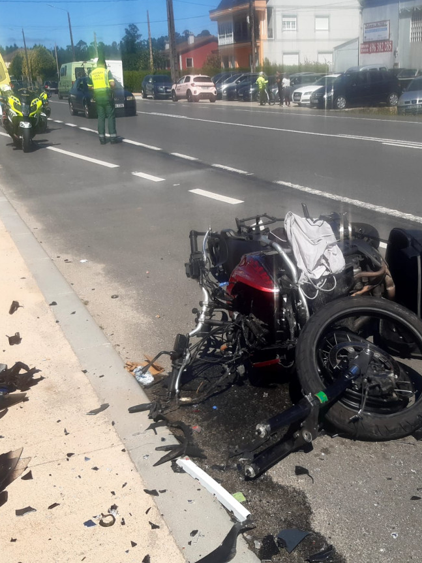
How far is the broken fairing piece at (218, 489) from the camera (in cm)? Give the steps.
Edges: (181, 458), (247, 519)
Real size ~ 40.8 cm
Size in pixels = sqrt((247 - 181)**2 + (519 - 458)**2) = 90 px
Focal length ~ 660 px
Distance from the camera = focal length * real size / size in pixels = 660 * 40.8 / 90 = 299.2 cm
